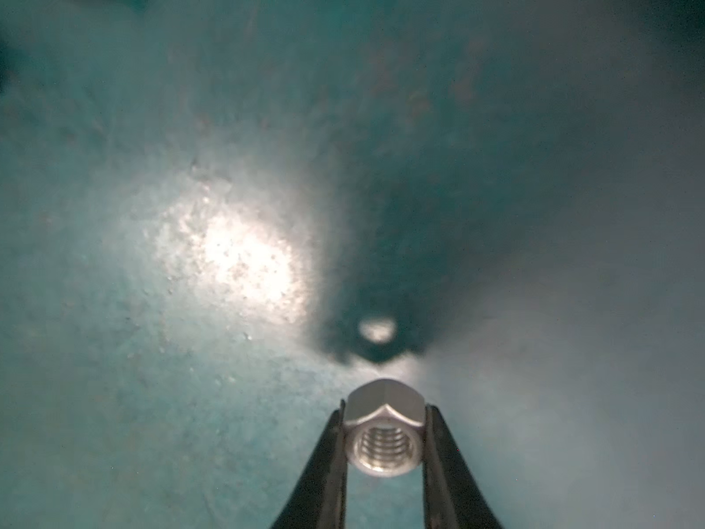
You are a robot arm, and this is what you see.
Operator: What's the camera's distance to the silver nut seen at (382,435) (mm)?
Robot: 94 mm
Operator: Find the depth of the spot at pixel (79,441). Give it in mm.
Robot: 131 mm
Operator: Depth-wise, which is further back, the spot at pixel (97,439) or the spot at pixel (239,132)?
Robot: the spot at pixel (97,439)
